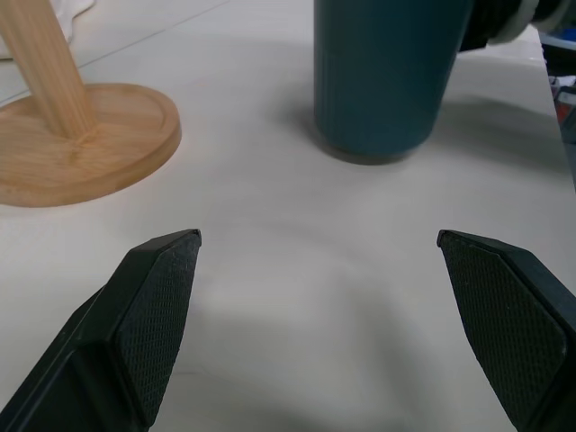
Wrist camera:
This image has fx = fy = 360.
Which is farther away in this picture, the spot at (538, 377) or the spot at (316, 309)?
The spot at (316, 309)
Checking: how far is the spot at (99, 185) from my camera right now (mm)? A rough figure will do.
Roughly 196 mm
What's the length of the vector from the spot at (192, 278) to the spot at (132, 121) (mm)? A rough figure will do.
Roughly 180 mm
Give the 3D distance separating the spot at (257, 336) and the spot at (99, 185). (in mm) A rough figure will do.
Roughly 130 mm
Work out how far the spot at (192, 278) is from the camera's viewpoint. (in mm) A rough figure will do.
Roughly 96 mm
